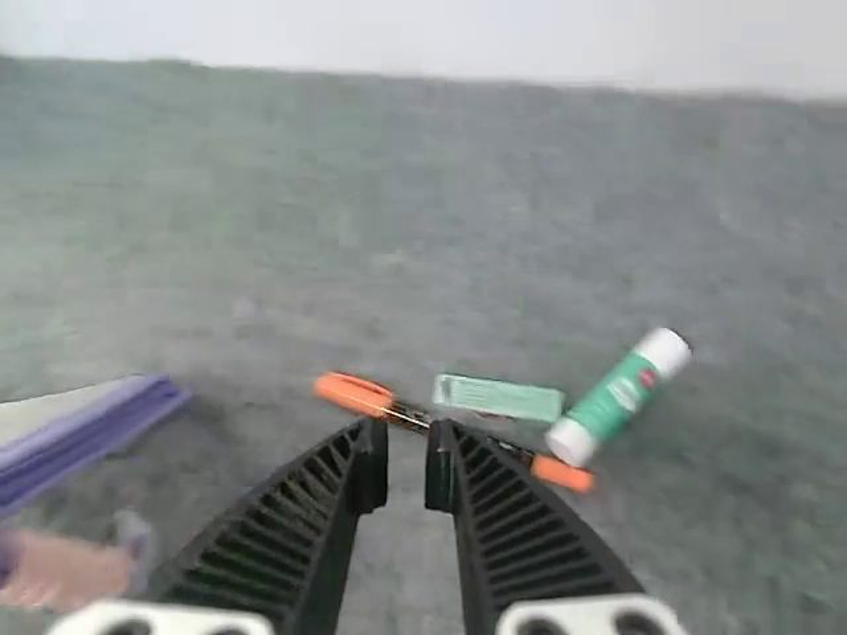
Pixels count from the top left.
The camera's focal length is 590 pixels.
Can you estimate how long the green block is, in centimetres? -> 6.7 cm.
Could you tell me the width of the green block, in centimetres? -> 1.7 cm.
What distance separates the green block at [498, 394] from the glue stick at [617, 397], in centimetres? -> 5.6 cm.
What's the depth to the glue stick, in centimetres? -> 28.3 cm.
